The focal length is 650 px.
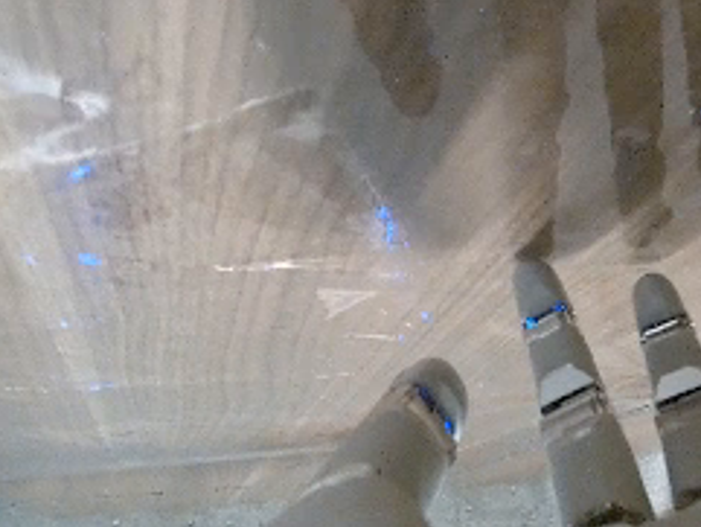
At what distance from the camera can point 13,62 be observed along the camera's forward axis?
12.2 centimetres

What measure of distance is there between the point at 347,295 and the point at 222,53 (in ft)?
0.364

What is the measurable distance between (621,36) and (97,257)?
140mm

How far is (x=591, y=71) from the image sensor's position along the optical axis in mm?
116

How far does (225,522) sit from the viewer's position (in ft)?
3.130

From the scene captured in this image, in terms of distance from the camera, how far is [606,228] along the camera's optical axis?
0.568 feet

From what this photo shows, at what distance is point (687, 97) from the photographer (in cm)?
12.1

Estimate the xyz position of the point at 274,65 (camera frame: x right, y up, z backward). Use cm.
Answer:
(-1.1, 3.0, -11.9)

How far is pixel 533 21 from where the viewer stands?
0.347ft

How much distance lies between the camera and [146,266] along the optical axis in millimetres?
194

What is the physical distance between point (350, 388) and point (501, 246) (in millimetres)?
174

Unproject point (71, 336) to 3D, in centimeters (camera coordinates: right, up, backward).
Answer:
(-8.9, -2.4, -24.6)

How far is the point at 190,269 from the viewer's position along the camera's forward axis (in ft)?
0.643

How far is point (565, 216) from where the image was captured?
16.7 cm

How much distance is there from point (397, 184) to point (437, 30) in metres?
0.049

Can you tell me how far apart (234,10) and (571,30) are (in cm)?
5.3

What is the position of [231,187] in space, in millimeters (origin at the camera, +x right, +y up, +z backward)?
(-24, 14, -156)
